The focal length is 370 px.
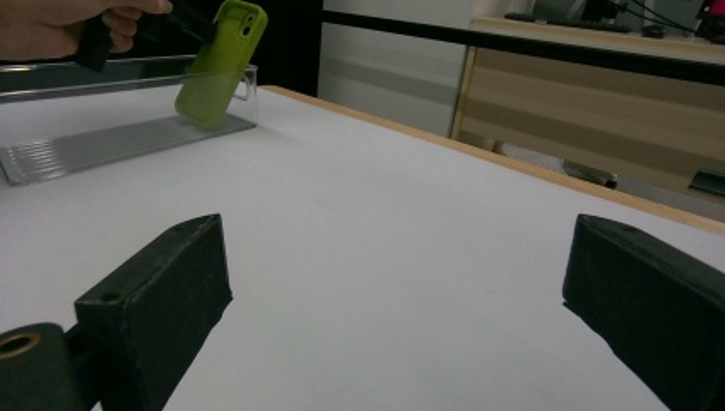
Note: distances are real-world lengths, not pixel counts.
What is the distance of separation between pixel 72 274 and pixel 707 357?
281 mm

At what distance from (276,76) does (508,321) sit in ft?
5.124

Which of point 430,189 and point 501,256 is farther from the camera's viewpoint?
point 430,189

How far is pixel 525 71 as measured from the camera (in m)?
1.330

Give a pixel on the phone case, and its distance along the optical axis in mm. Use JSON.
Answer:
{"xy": [218, 65], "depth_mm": 438}

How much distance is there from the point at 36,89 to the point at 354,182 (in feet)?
0.892

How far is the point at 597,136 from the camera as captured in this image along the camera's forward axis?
127.1 cm

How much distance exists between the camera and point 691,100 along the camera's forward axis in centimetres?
108.2

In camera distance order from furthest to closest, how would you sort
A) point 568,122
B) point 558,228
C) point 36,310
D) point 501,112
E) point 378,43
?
1. point 378,43
2. point 501,112
3. point 568,122
4. point 558,228
5. point 36,310

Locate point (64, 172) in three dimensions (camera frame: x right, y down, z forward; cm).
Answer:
(-26.0, -2.9, 32.2)

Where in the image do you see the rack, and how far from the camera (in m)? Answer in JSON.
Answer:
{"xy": [103, 142], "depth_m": 0.342}

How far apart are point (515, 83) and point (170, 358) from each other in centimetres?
151.0

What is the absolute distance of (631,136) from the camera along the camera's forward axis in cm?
120.9

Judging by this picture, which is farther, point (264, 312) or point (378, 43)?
point (378, 43)

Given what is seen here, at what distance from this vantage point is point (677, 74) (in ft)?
2.751

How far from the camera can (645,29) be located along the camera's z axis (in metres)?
1.198

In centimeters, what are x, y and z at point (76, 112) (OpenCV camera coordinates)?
(-24.8, -8.0, 32.0)

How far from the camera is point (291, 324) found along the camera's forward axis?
205mm

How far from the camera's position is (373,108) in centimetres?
175.0
